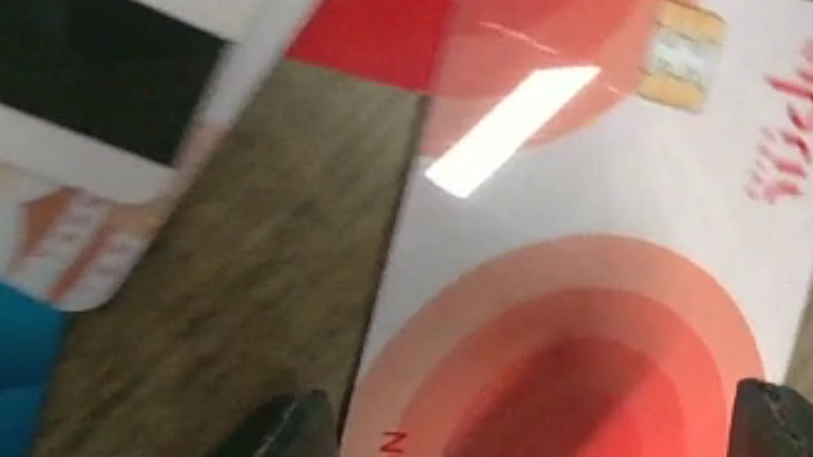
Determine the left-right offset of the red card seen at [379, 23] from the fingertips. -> The arm's lateral step to align the jaws with the red card seen at [379, 23] is 15 millimeters left.
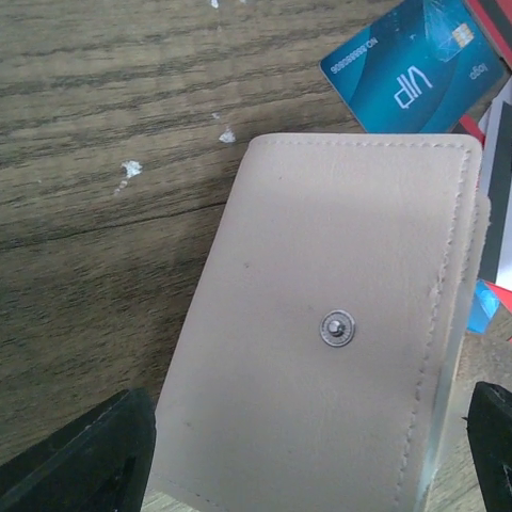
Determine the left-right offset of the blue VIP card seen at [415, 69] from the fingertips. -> The arm's lateral step to align the jaws with the blue VIP card seen at [415, 69] is 44 millimeters right.
